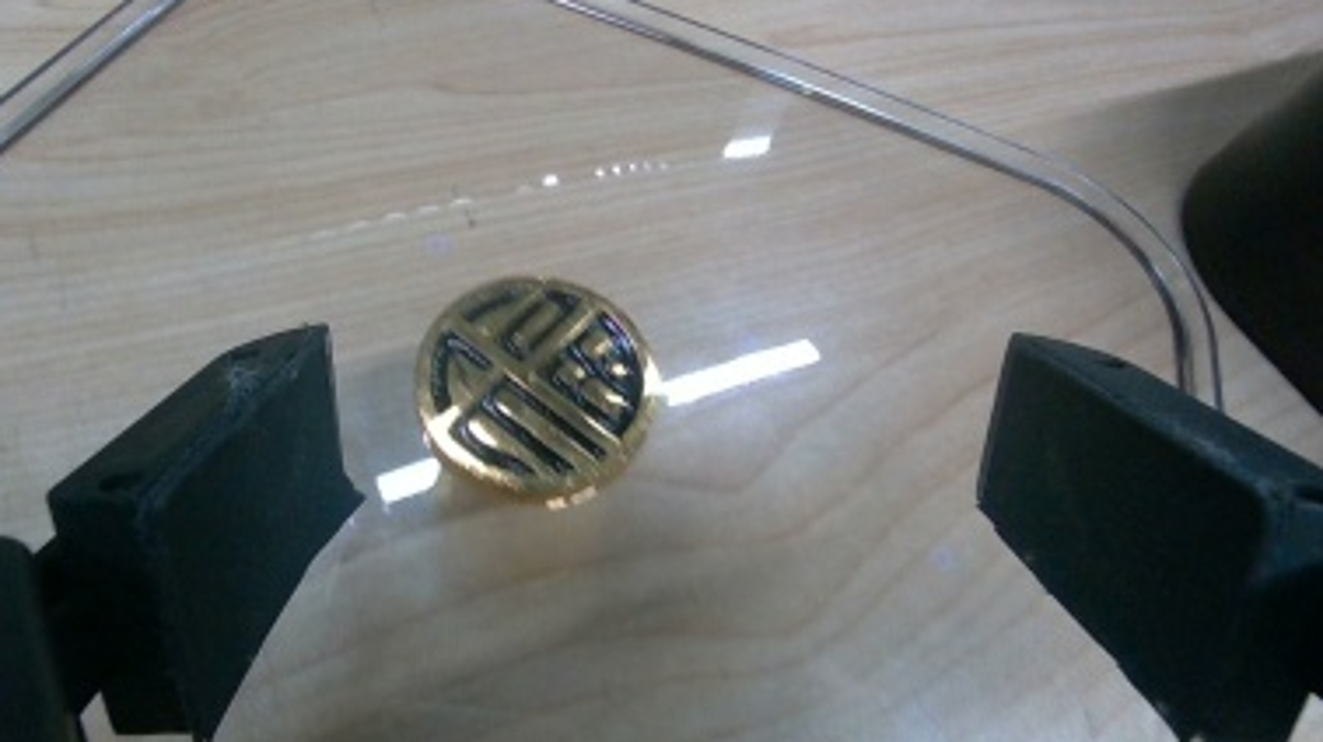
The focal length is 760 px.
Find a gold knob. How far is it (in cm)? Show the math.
Pixel: (540, 390)
Endpoints: (429, 333), (642, 440)
Apparent span = √((642 - 429)² + (440 - 333)²) = 238 px
Physical span ≈ 3.2 cm
Distance from the camera = focal length × physical span / apparent span = 760 × 3.2 / 238 = 10.2 cm
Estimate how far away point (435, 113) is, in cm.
17.1
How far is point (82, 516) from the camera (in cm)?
6.0
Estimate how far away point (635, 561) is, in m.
0.126
